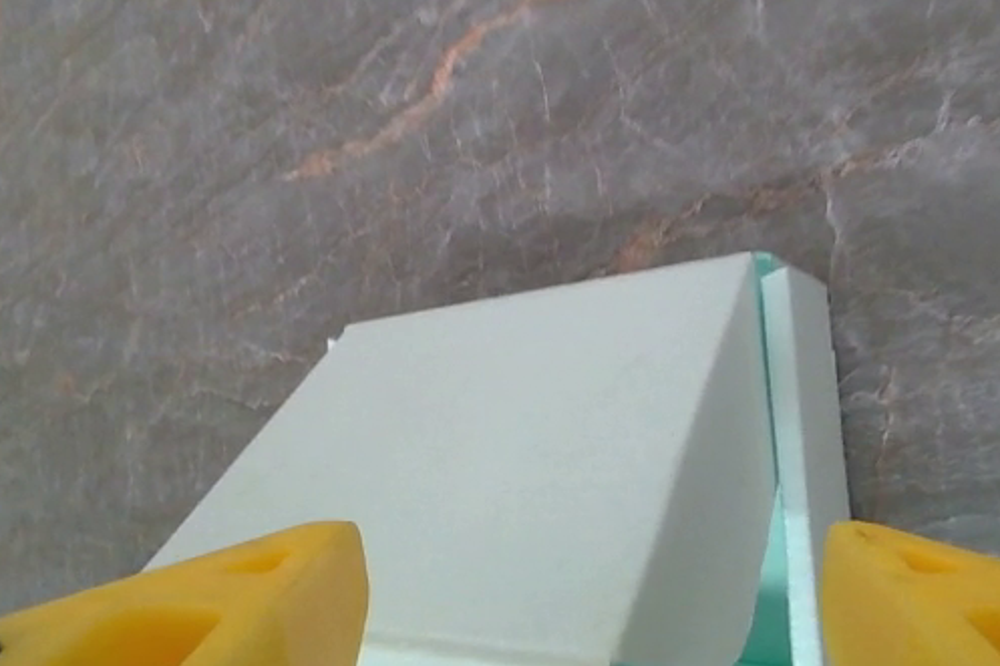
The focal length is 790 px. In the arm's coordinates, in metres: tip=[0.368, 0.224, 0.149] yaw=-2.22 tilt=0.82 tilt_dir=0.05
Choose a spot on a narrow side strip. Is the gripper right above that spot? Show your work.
Narrow side strip: at (807, 489)
Spot straight below the gripper: (886, 458)
Offset right in the picture ≈ -0.007 m
Offset up in the picture ≈ -0.004 m
Picture right, in the arm's axes = (cos(yaw), sin(yaw)) = (cos(-2.22), sin(-2.22)) = (-0.605, -0.797)
Picture up, in the arm's axes = (-sin(yaw), cos(yaw)) = (0.797, -0.605)
Move = offset right × picture right + offset up × picture up = -0.007 × (-0.605, -0.797) + (-0.004) × (0.797, -0.605) = (0.001, 0.008) m
New position = tip + move = (0.368, 0.224) + (0.001, 0.008) = (0.369, 0.232) m
Distance to move = √(0.001² + 0.008²) = 0.008 m
Lined up (within 0.02 m)? 0.008 < 0.02, so yes
